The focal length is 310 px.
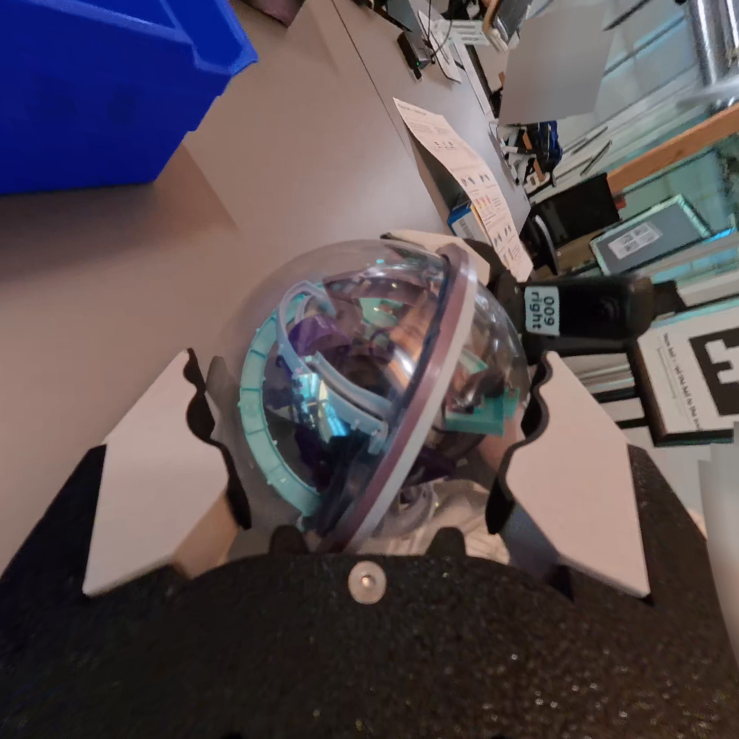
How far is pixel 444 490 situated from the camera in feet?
1.211

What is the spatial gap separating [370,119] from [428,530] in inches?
21.25

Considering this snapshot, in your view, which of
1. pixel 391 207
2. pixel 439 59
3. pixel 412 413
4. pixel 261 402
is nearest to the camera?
pixel 412 413

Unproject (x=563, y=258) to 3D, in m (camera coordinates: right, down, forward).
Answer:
(2.758, -1.575, 4.412)

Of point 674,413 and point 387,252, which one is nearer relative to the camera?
point 387,252

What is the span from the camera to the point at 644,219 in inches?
49.62

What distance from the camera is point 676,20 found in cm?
465.2

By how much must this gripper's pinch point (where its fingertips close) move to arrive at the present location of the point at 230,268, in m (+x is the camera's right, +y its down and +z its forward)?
(-0.098, -0.057, 0.065)

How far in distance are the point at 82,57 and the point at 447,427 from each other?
175 mm

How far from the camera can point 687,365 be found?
0.552m

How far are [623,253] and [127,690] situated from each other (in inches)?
67.52

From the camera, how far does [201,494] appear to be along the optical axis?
0.068 m

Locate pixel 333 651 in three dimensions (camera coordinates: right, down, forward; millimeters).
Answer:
(-5, 39, 43)

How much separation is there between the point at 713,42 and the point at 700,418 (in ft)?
23.859

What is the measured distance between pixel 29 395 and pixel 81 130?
0.372 feet

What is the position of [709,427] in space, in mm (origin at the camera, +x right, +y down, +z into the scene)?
(554, 94, 505)

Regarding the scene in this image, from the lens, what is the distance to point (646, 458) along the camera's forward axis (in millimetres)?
77

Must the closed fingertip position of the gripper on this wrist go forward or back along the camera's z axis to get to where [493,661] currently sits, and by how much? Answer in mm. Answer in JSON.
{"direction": "back", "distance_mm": 111}

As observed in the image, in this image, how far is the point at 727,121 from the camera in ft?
8.068

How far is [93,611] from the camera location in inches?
1.96

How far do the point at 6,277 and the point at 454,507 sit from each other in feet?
1.289

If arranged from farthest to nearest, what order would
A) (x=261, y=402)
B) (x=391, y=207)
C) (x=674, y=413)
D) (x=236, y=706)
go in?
(x=674, y=413)
(x=391, y=207)
(x=261, y=402)
(x=236, y=706)

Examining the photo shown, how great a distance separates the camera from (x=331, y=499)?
97mm

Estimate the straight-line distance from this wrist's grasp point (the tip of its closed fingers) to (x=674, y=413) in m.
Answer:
0.664

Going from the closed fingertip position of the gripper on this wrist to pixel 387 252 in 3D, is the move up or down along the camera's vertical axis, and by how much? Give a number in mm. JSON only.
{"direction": "up", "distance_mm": 36}

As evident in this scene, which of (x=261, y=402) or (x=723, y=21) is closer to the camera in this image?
(x=261, y=402)
